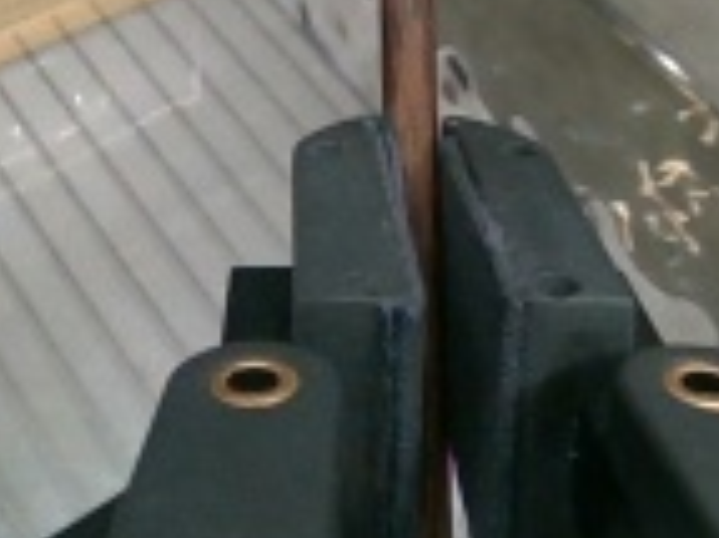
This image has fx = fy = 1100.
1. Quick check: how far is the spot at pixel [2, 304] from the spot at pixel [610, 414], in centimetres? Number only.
16.5
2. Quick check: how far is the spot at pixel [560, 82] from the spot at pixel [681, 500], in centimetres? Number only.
13.6
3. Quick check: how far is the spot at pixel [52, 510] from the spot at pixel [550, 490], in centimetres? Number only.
13.6
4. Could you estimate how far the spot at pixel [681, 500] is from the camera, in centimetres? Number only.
6.5
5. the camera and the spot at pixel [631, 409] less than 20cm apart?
Yes.
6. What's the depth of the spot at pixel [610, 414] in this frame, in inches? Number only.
2.9
